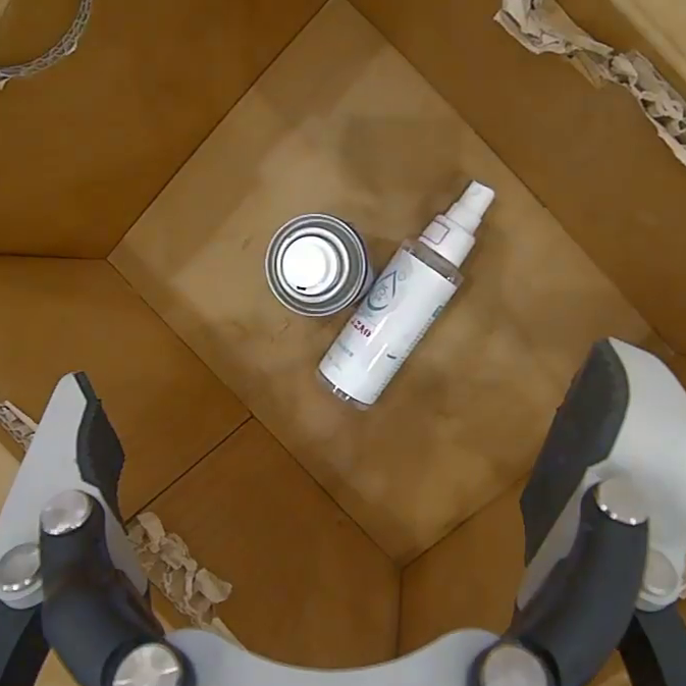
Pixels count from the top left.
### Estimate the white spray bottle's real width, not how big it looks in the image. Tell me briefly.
About 39 millimeters.

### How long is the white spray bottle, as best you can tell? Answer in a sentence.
That's around 141 millimeters.

